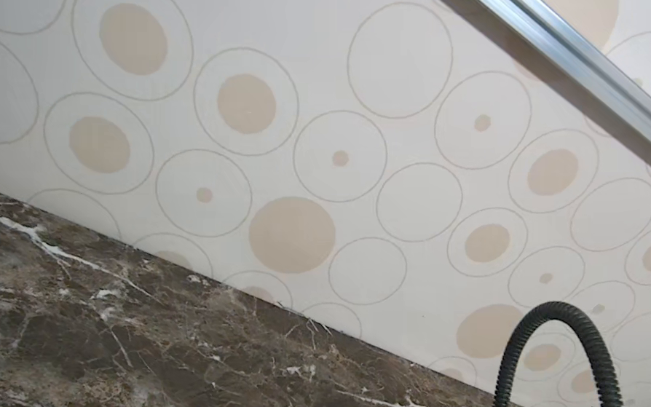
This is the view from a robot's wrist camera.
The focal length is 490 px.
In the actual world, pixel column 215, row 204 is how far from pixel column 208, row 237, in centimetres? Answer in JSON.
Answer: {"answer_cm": 4.5}
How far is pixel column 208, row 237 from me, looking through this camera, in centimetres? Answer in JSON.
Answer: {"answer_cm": 59.7}
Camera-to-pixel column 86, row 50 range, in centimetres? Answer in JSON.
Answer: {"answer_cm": 49.2}
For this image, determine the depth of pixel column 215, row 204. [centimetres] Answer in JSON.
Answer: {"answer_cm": 57.7}
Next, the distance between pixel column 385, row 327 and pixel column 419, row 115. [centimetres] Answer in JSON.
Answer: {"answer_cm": 29.5}
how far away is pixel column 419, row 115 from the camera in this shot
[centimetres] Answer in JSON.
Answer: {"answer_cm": 53.3}
